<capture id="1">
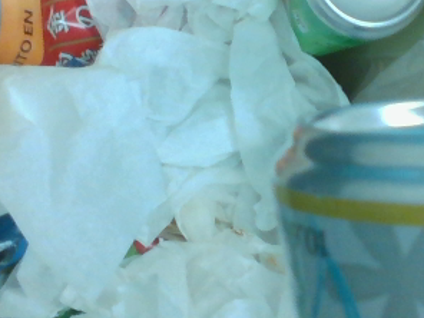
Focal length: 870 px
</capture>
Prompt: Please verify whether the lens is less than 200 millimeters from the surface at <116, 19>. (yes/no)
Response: no

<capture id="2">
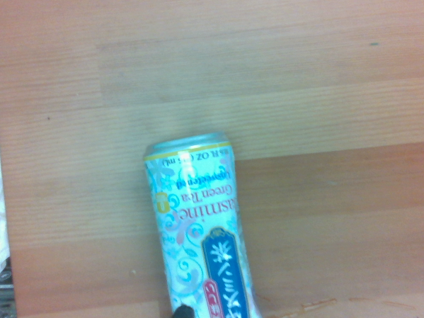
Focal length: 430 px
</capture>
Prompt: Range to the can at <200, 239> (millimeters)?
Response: 235 millimeters

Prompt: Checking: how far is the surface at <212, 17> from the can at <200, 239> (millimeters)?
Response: 137 millimeters

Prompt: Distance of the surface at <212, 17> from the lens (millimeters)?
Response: 269 millimeters

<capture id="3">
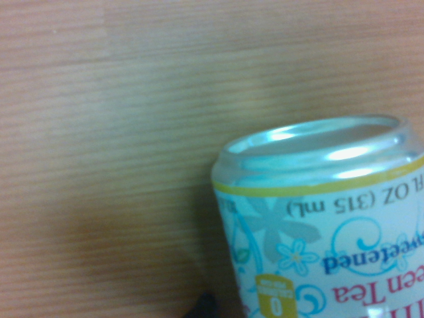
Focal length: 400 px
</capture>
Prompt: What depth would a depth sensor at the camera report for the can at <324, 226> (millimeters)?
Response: 77 millimeters

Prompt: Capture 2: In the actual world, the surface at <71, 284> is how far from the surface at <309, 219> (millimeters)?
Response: 158 millimeters

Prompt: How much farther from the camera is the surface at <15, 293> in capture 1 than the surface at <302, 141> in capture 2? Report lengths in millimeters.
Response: 48 millimeters

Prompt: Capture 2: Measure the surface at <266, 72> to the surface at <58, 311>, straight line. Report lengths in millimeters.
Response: 200 millimeters

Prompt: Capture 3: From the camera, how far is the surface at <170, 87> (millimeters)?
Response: 107 millimeters

